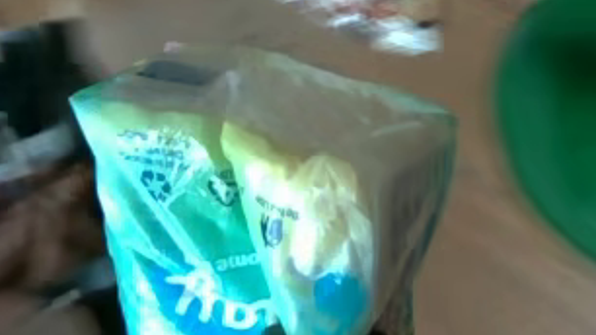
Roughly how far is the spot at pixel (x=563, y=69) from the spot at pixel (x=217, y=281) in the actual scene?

approximately 7.7 centimeters

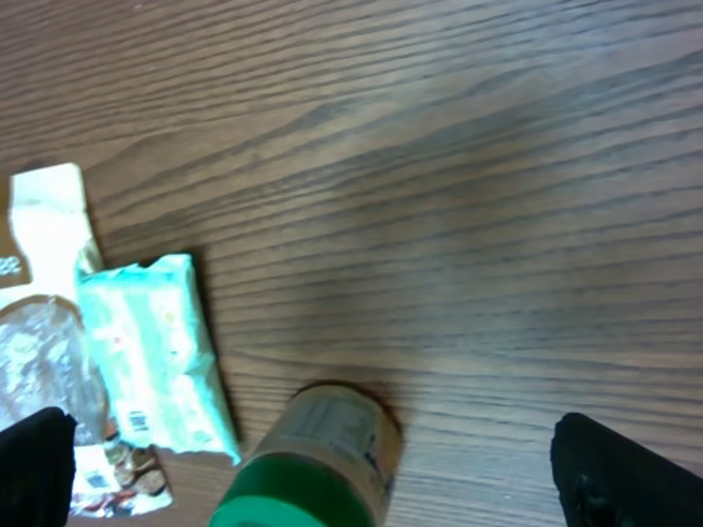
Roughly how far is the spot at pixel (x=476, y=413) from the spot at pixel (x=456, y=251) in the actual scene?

approximately 8.2 centimeters

